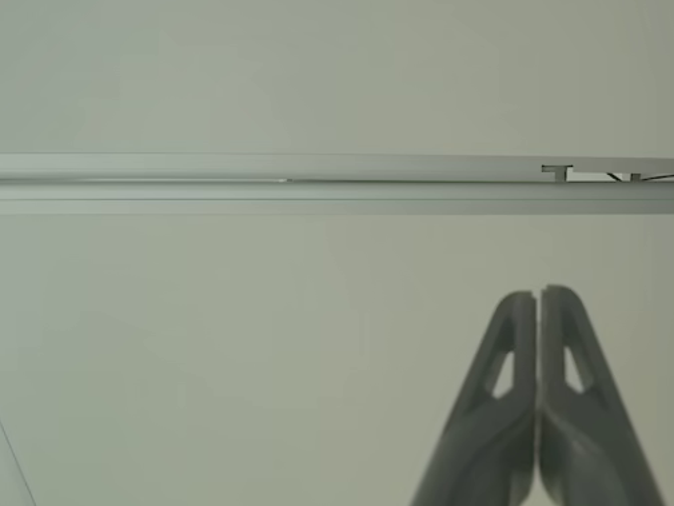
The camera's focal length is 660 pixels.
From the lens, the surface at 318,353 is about 85.6cm away.
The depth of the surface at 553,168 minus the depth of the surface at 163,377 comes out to -24.4cm.
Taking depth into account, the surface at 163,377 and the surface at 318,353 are 20.6cm apart.
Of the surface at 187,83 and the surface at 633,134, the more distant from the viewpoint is the surface at 187,83.
